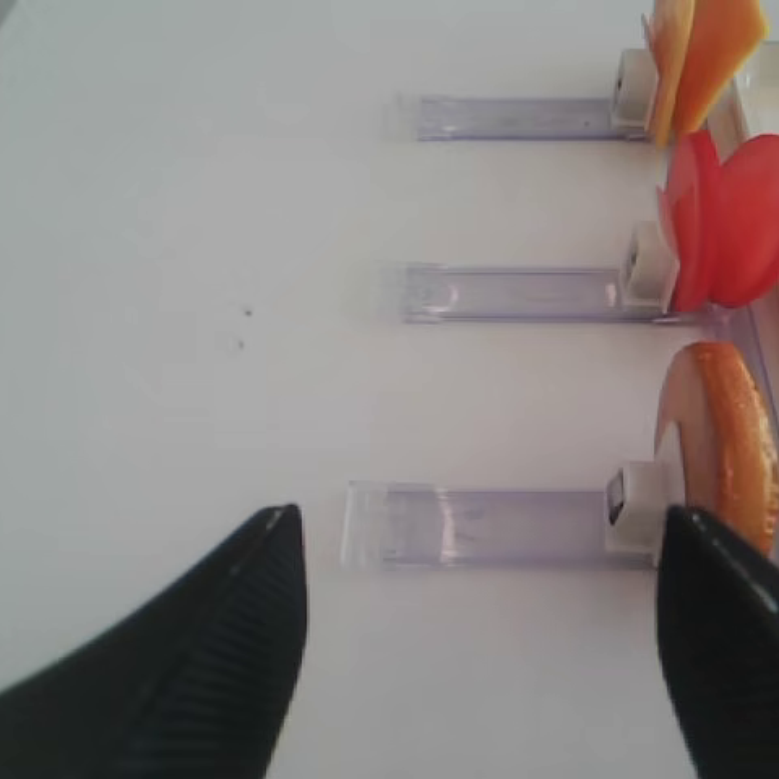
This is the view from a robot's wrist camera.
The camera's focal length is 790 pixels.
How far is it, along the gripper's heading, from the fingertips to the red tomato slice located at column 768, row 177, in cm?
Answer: 24.7
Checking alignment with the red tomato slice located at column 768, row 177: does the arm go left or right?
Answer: right
